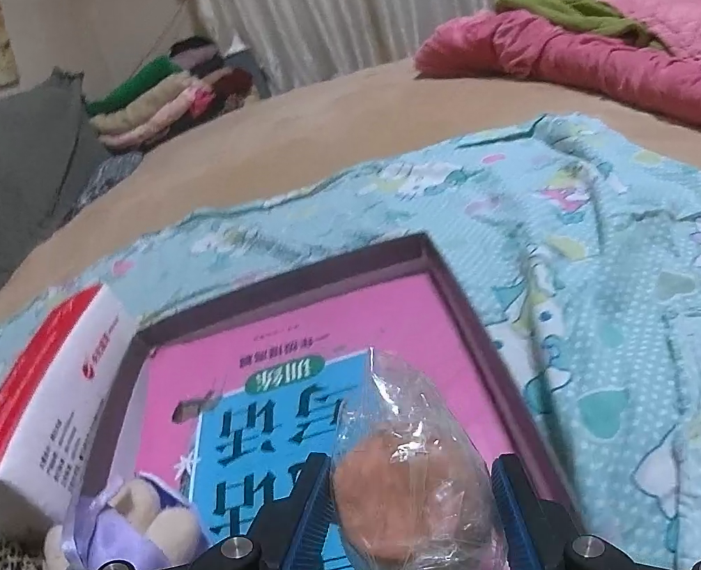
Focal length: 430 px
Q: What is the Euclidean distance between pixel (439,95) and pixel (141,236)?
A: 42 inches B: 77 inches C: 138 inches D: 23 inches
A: D
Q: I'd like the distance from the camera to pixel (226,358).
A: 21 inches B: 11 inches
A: B
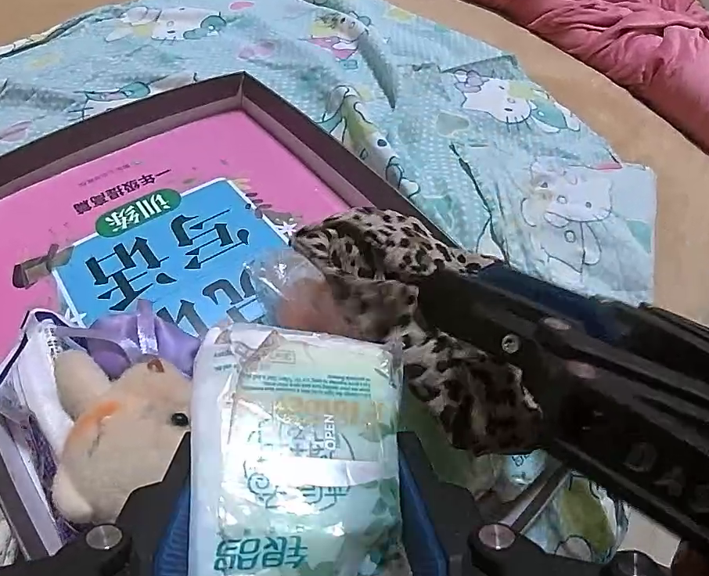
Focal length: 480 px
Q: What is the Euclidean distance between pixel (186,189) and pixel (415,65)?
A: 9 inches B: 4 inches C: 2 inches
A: A
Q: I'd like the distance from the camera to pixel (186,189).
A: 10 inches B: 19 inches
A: A
